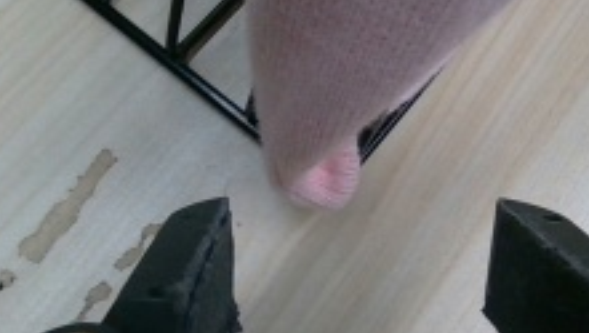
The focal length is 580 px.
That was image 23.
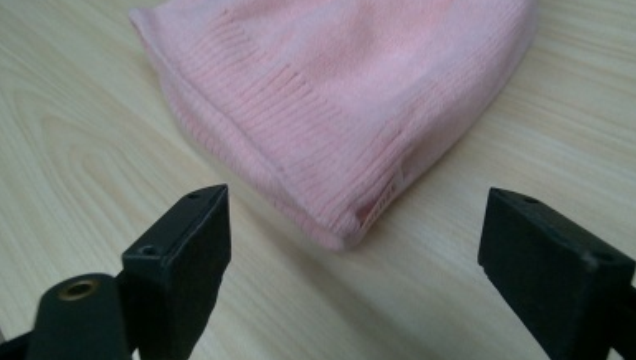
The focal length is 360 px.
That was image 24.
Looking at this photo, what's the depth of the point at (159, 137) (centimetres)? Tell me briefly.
It's about 19.3 cm away.

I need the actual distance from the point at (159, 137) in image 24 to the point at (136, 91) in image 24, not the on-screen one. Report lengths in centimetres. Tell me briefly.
It's about 4.5 cm.

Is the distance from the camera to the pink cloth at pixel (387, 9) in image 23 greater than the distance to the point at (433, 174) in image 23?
No.

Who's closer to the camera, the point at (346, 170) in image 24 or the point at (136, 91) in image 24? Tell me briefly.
Should be the point at (346, 170) in image 24.

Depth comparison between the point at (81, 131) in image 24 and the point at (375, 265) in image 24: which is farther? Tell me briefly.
My answer is the point at (81, 131) in image 24.

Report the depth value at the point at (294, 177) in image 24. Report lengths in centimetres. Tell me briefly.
That's 13.8 cm.

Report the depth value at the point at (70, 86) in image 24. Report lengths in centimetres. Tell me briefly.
I'd say 23.0 cm.

